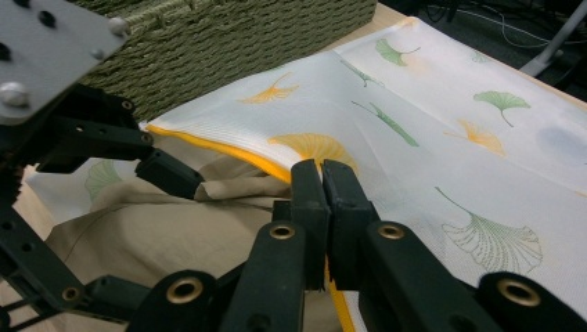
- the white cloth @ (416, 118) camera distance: 310 mm.
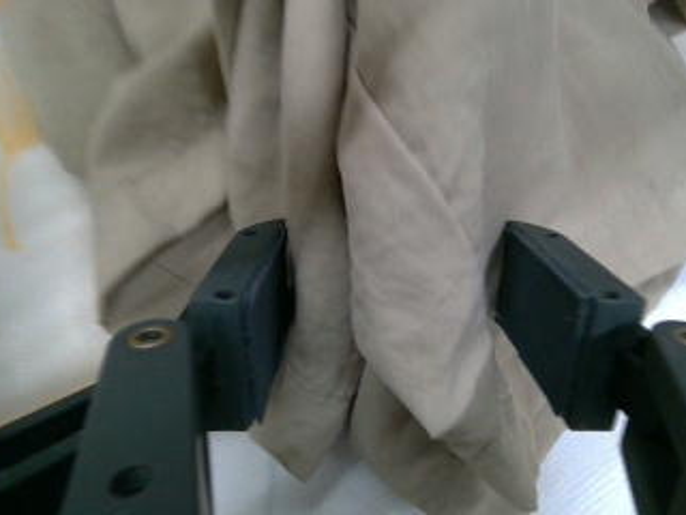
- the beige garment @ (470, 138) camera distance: 64 mm.
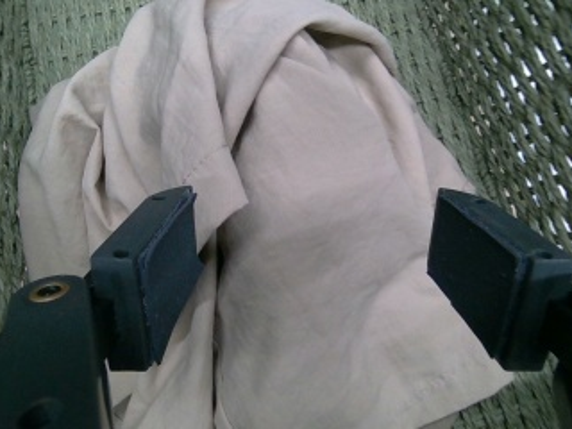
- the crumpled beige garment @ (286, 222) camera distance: 143 mm.
